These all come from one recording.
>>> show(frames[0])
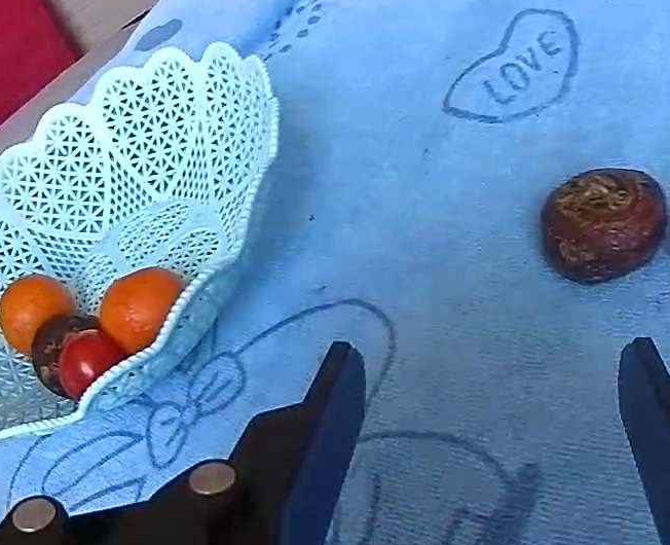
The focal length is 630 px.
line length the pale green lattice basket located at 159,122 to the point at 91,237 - 7.3 cm
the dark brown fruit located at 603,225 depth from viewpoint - 16.8 cm
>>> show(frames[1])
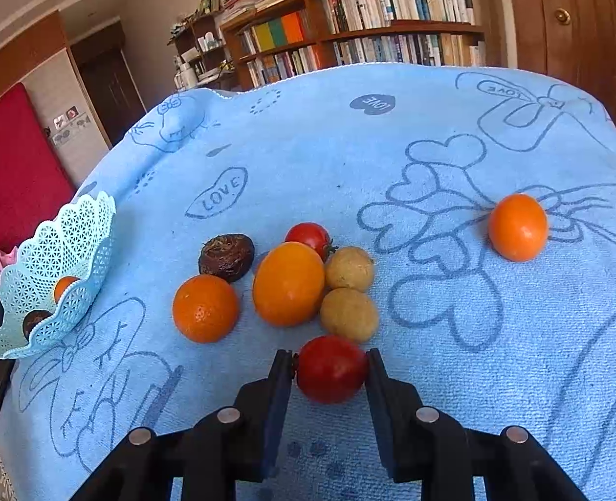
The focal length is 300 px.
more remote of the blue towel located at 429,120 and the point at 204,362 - the blue towel located at 429,120
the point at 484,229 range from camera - 16.7 cm
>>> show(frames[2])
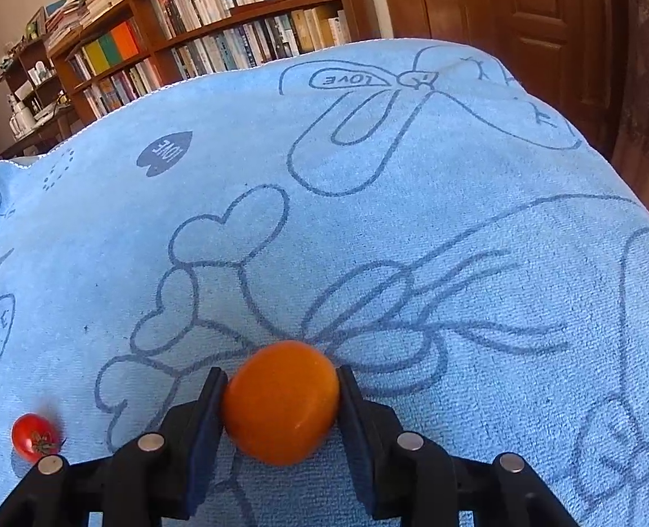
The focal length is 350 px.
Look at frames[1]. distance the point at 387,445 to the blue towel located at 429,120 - 31.5 cm
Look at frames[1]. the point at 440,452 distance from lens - 5.3 cm
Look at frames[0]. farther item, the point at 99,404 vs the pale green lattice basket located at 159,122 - the pale green lattice basket located at 159,122
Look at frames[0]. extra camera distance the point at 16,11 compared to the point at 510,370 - 263.4 cm
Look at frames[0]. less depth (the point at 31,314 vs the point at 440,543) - the point at 440,543
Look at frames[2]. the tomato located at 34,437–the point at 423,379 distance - 17.2 cm
